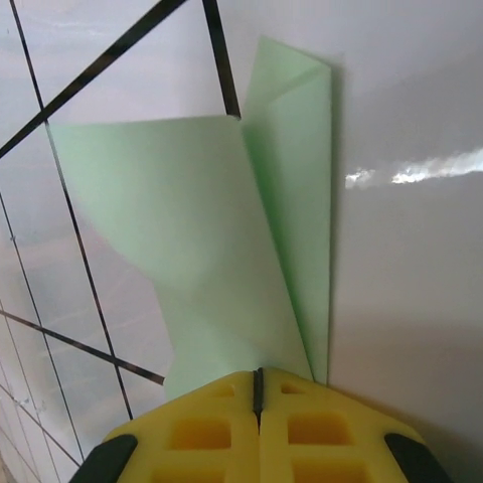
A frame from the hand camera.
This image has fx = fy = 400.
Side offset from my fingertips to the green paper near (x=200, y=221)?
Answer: Maybe 1.2 centimetres left.
